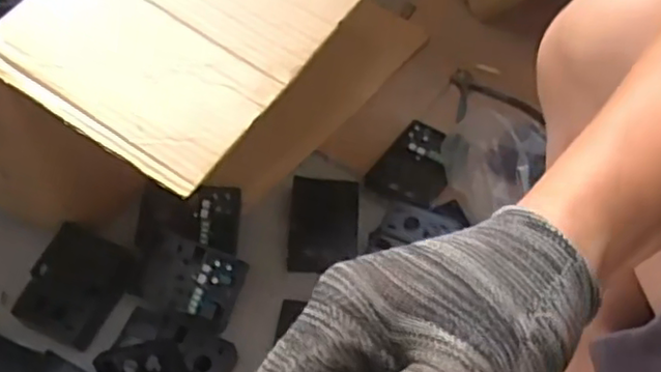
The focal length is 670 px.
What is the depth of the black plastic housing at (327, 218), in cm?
86.9
